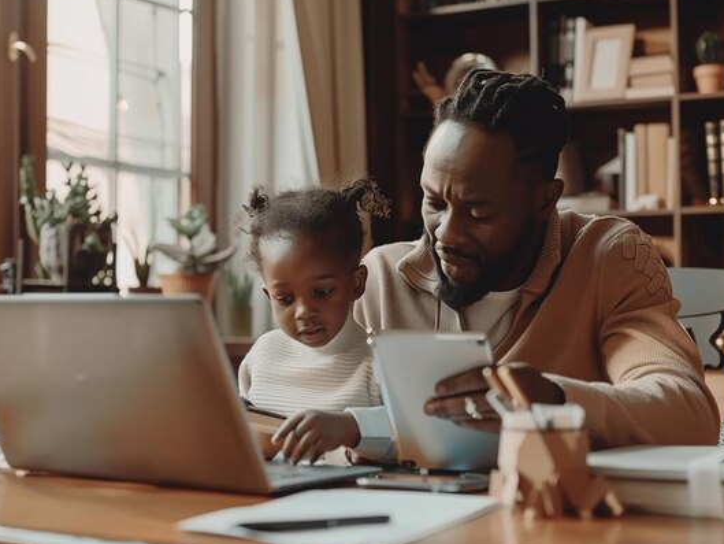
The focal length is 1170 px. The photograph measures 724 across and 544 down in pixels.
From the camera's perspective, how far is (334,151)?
141 inches

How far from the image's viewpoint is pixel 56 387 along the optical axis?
114 centimetres

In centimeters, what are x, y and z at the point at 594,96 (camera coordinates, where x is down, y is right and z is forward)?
(-53, 71, 357)

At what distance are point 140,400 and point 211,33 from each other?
102 inches

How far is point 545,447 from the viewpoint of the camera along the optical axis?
964 millimetres

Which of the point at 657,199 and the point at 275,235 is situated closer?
the point at 275,235

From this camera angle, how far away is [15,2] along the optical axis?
2.84 metres

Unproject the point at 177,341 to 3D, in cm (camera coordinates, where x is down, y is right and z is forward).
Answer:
(6, -16, 102)

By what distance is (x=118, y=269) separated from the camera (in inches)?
125

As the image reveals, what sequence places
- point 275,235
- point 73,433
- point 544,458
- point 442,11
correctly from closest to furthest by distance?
point 544,458 < point 73,433 < point 275,235 < point 442,11

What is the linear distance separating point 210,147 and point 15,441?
7.61 feet

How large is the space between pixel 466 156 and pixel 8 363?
2.16ft

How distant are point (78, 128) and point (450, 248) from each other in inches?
70.9

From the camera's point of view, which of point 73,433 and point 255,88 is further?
point 255,88

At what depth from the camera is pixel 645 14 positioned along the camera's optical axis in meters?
3.71

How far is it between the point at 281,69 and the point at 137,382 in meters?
2.55

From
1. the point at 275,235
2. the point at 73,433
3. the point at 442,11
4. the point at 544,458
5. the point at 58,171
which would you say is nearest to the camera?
the point at 544,458

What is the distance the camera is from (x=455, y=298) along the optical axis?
161 cm

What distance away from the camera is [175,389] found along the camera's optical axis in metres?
1.04

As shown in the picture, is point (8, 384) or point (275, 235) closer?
point (8, 384)

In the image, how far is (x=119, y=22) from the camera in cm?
321

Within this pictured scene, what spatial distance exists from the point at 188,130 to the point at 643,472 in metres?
2.63

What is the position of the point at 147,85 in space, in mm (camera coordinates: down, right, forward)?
(-528, -609, 3320)
